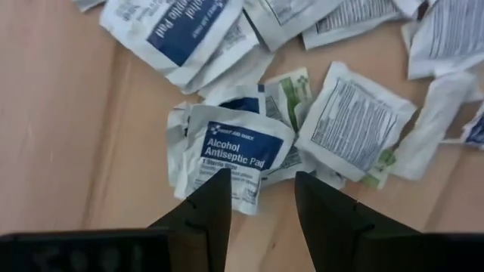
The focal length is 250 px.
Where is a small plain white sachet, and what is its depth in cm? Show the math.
Location: (358, 115)
Endpoints: (328, 165), (375, 83)
Apparent size = √((375 − 328)² + (165 − 83)²) = 95 px
True size ≈ 4.6 cm
Depth = focal length × true size ÷ apparent size = 250 × 4.6 ÷ 95 = 12.1 cm
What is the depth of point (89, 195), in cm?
12.4
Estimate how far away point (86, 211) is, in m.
0.126
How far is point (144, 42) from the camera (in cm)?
10.2
